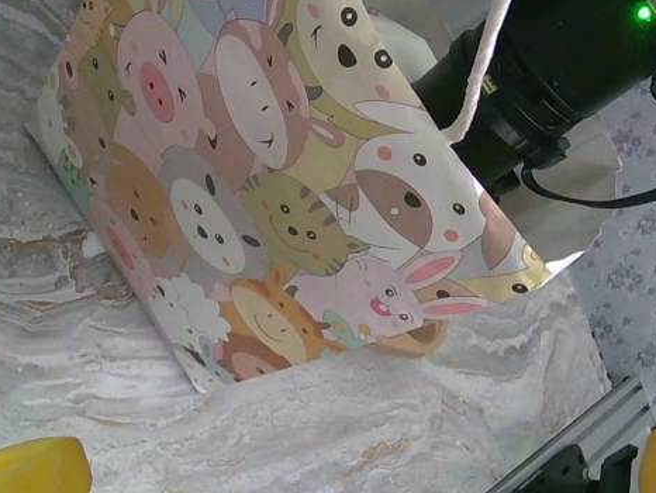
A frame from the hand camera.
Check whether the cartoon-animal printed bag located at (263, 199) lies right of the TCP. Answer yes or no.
No.
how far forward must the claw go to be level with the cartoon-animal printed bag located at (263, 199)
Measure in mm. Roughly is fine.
138 mm.
